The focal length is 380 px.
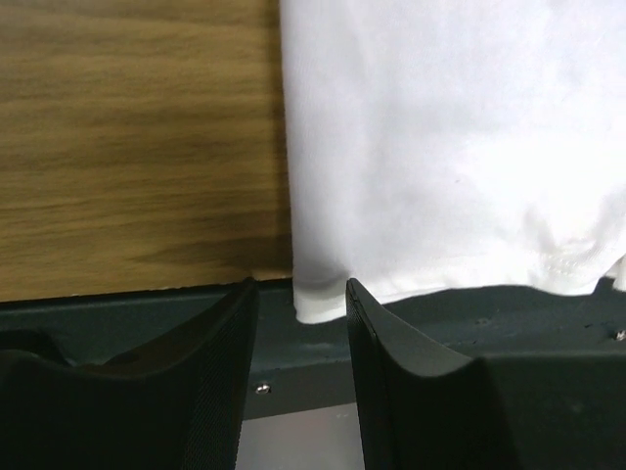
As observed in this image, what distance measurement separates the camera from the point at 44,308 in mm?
140

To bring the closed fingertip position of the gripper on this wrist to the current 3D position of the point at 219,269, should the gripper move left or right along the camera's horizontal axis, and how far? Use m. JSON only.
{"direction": "left", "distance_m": 0.029}

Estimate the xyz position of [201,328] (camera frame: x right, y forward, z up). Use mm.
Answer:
(-29, 95, -22)

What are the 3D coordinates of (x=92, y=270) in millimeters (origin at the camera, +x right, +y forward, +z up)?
(-76, 130, -11)

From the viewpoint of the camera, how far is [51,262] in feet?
0.405

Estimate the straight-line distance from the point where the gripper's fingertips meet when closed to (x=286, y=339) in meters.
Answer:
0.047

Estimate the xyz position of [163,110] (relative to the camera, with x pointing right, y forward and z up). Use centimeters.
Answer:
(-3.8, 9.7, 3.3)

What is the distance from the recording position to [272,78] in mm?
97

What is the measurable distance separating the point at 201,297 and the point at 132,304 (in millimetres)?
26

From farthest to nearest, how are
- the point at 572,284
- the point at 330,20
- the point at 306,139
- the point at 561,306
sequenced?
the point at 561,306 > the point at 572,284 > the point at 306,139 > the point at 330,20

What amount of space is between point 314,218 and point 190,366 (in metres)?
0.072

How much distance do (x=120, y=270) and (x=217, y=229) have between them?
0.038 meters

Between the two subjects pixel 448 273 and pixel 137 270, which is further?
pixel 448 273

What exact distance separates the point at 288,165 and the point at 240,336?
0.052 metres

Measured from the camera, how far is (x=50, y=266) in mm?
125

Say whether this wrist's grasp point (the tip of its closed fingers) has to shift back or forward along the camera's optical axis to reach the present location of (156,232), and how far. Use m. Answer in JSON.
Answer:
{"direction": "back", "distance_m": 0.025}

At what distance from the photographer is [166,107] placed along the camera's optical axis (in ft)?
0.316

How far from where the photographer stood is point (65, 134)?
9.6 cm

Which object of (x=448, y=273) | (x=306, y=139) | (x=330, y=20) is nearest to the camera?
(x=330, y=20)

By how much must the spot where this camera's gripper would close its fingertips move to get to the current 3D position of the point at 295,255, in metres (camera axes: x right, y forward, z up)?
(-0.001, -0.007, 0.013)

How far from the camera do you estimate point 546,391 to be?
32 millimetres

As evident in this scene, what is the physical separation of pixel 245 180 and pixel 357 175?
36 mm

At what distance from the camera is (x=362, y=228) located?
140mm

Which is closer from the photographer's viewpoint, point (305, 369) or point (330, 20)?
point (330, 20)

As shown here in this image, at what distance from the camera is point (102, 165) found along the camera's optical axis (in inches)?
4.08

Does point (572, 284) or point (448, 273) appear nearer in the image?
point (448, 273)

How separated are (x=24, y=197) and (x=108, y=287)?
0.142 ft
